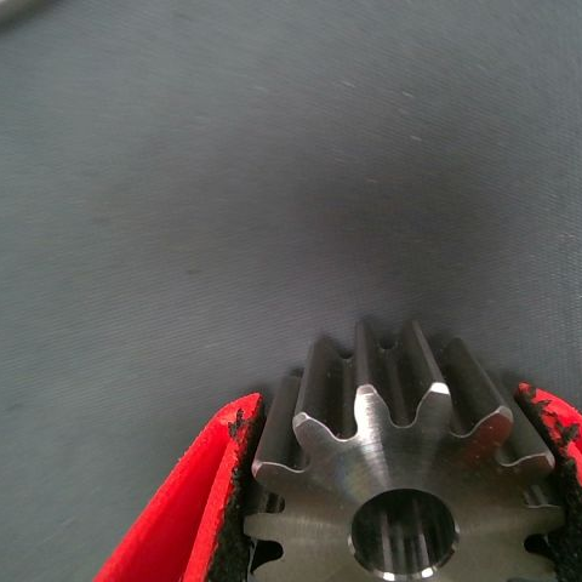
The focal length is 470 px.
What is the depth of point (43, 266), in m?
0.09
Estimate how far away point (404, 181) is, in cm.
9.2
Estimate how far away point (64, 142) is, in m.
0.09
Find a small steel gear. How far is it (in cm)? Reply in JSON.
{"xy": [399, 467], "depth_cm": 6.9}
